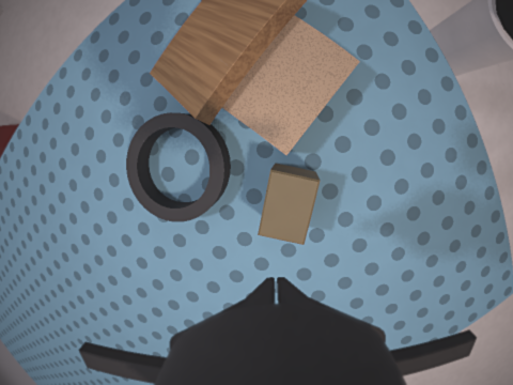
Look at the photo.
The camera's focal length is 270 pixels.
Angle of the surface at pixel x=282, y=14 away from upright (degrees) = 31 degrees
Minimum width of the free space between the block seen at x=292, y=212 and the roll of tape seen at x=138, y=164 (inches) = 1.6 inches
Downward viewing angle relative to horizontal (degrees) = 75 degrees
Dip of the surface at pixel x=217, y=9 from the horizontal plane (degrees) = 30 degrees
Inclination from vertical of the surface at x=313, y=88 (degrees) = 90 degrees
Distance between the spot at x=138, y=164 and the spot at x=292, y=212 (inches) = 6.1 inches
